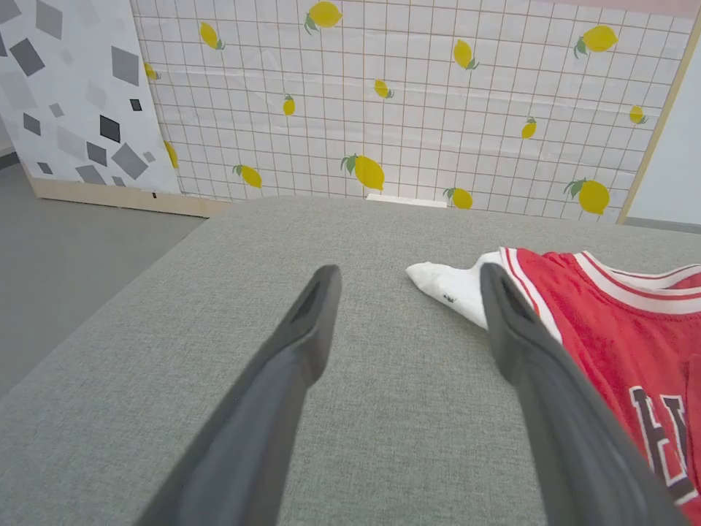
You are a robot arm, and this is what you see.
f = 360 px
Operator: Which is closer: the white sleeve at (451, 285), the lemon-patterned panel at (404, 95)? Reply in plain English.
Robot: Checking the white sleeve at (451, 285) against the lemon-patterned panel at (404, 95), the one with less depth is the white sleeve.
Operator: Out of the point at (664, 189) and the point at (522, 343), which is closer in? Reply in plain English.
Robot: Of the point at (664, 189) and the point at (522, 343), nearest the camera position is the point at (522, 343).
Operator: Which of the point at (274, 346) and the point at (146, 441) is at the greater distance from the camera? Reply in plain English.
Robot: Between the point at (274, 346) and the point at (146, 441), the one lying at greater depth is the point at (146, 441).
Operator: please estimate depth for the point at (463, 496)
(in inches) Reply in plain English.
Robot: From where the picture was taken, the point at (463, 496) is about 6.7 inches away.
Operator: Estimate the distance from the camera to the point at (482, 401). (in inches) Reply in plain English.
Robot: The distance from the camera to the point at (482, 401) is 8.1 inches.
Operator: Work out how far the white sleeve at (451, 285) is from the lemon-patterned panel at (404, 95). (in inches) Reply in plain English.
Robot: distance from the white sleeve at (451, 285) to the lemon-patterned panel at (404, 95) is roughly 26.8 inches
Operator: How much distance separates the camera from the point at (101, 429) (inches)? Reply in plain English.
Robot: The point at (101, 429) sits 8.6 inches from the camera.
Operator: Kindly provide the distance between the point at (274, 346) and the point at (101, 429). (in inches) Reply in plain English.
Robot: The segment joining the point at (274, 346) and the point at (101, 429) has a length of 7.9 inches.
